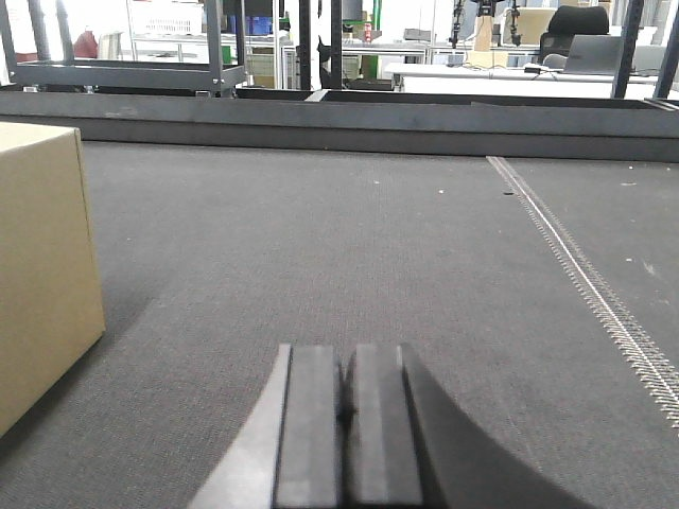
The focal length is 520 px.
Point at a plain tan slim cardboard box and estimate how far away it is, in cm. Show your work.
Position in the image: (50, 286)
Opposite edges: (52, 127), (52, 384)
Span in the image = 384 - 127 = 257 px
Real span ≈ 15.5 cm
Distance from the camera = focal length * real span / span in the image = 520 * 15.5 / 257 = 31.4 cm
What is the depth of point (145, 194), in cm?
66.9
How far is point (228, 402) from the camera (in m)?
0.314
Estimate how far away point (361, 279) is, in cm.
46.4
